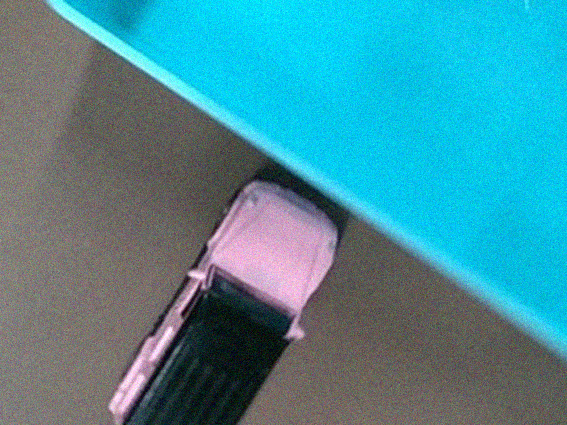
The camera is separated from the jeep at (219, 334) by 13.2 inches.
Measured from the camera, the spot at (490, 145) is 14.9 inches away.
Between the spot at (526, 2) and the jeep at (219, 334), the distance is 8.0 inches.
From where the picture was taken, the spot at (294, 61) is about 14.3 inches away.
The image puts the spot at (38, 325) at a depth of 14.3 inches.
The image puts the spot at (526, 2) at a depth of 14.7 inches.
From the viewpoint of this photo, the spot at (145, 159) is 14.2 inches away.
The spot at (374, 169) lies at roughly 14.7 inches from the camera.
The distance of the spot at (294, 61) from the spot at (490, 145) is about 3.9 inches.
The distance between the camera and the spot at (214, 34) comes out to 14.1 inches.
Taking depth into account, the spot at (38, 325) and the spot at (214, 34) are 6.0 inches apart.
